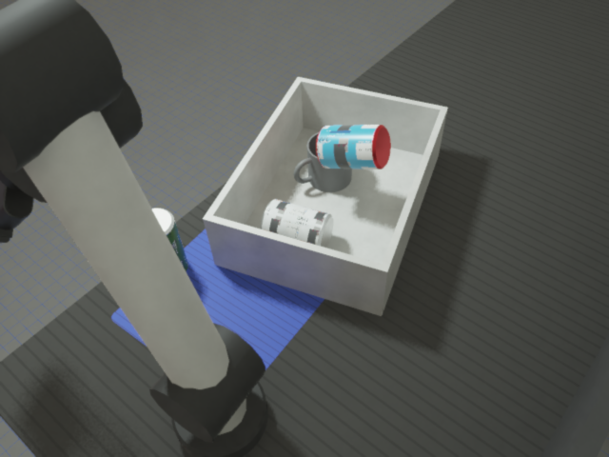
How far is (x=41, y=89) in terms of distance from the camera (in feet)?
1.320

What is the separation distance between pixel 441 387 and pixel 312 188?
444 mm

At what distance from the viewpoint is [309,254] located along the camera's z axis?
85.5 centimetres

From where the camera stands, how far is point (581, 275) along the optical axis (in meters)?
0.943

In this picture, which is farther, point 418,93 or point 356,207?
point 418,93

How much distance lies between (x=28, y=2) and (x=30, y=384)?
62.3cm

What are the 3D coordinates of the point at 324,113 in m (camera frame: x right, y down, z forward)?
(0.042, -0.234, 1.159)

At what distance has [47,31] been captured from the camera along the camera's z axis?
0.408 metres

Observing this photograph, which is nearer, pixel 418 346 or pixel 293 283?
pixel 418 346

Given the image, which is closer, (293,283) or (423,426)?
(423,426)

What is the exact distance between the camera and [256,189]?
41.23 inches

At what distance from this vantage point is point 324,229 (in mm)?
935

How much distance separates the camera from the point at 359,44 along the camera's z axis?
117.82 inches

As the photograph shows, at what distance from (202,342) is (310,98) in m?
0.655

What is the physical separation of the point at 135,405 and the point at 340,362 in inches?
12.03

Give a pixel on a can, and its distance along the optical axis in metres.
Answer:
(353,147), 0.928 metres

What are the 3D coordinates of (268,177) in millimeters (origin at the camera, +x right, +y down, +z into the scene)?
(-69, -98, 1092)

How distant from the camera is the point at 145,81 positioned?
9.325ft
